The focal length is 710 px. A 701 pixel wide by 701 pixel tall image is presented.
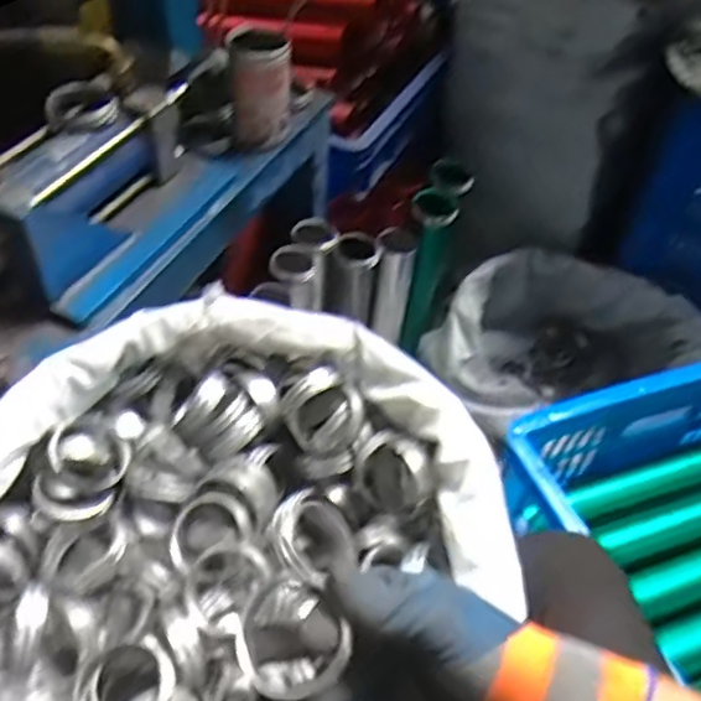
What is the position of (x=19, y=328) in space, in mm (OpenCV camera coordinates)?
(-279, -18, 599)

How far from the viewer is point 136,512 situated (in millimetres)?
555

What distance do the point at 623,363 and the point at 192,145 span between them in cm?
84.1

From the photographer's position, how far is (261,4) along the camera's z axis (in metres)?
0.95

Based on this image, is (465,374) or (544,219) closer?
(465,374)

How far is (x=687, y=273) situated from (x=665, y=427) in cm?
46.0

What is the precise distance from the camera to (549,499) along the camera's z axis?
67.3 centimetres

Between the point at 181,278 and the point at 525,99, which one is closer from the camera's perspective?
the point at 181,278

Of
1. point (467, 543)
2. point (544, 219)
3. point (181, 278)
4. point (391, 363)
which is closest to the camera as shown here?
point (467, 543)

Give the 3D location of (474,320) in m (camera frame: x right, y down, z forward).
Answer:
(0.199, -0.049, 1.137)

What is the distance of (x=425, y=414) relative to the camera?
0.52 m

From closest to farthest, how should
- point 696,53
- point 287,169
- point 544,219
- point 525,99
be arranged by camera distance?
1. point 287,169
2. point 696,53
3. point 525,99
4. point 544,219

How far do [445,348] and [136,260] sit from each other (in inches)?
24.58

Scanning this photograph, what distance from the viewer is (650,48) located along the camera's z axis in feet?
3.34

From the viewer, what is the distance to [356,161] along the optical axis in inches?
39.29

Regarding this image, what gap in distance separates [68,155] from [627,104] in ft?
2.70

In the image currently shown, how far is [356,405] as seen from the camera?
0.55 m

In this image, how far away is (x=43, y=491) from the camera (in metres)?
0.53

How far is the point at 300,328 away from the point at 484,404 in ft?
2.02

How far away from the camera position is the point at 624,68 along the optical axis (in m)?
1.05

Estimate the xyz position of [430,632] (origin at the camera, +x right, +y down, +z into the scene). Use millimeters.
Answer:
(38, 135, 340)

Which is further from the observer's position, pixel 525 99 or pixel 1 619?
pixel 525 99

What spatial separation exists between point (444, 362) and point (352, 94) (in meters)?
0.44
